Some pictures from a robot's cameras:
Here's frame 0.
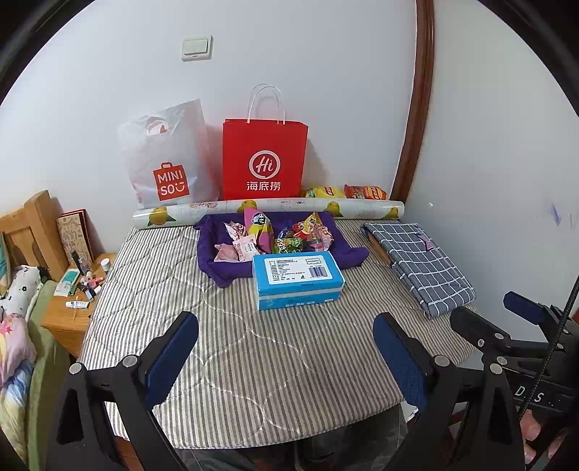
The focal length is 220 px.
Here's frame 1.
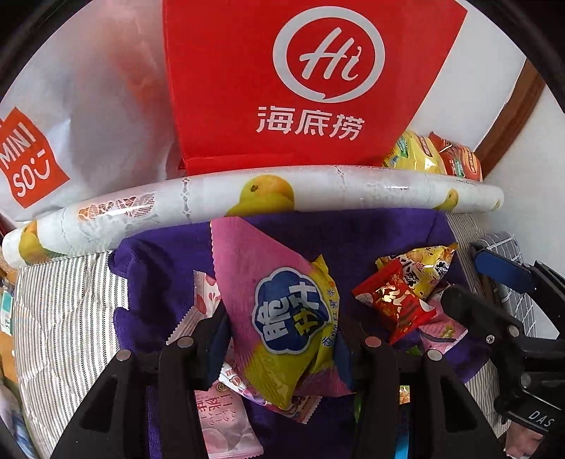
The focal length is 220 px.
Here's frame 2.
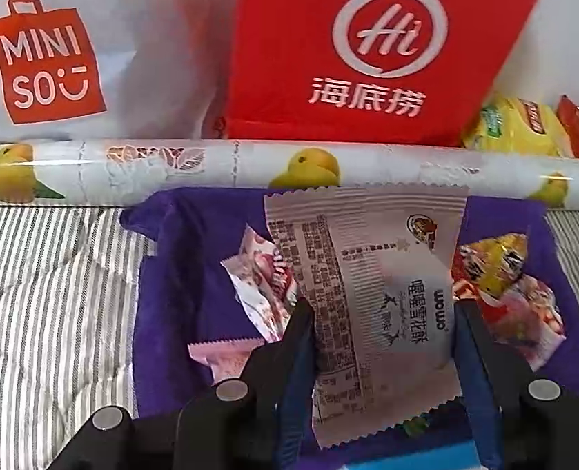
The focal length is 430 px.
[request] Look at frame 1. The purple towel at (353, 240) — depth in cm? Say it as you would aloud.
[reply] twenty-one centimetres
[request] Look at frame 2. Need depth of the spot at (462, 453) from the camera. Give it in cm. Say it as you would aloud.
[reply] twenty centimetres
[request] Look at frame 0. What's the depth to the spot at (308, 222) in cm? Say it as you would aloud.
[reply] fifty-six centimetres
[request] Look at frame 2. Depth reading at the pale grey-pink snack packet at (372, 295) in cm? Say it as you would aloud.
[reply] eleven centimetres
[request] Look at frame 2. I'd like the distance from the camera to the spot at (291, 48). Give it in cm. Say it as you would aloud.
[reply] twenty-nine centimetres
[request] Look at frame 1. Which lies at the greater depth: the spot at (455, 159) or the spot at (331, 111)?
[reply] the spot at (455, 159)
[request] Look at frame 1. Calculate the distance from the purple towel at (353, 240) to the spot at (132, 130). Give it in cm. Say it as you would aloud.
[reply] twenty-three centimetres
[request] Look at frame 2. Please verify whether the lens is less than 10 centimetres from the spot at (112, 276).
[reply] nope
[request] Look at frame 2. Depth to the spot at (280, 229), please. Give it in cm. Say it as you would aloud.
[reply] twelve centimetres
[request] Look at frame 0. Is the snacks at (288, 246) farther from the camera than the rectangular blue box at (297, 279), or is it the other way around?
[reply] the snacks
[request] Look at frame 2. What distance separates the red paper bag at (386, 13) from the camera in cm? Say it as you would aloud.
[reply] twenty-six centimetres
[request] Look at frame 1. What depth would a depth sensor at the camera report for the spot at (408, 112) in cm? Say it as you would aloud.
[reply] fifteen centimetres
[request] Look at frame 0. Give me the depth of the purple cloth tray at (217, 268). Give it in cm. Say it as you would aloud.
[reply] forty-one centimetres
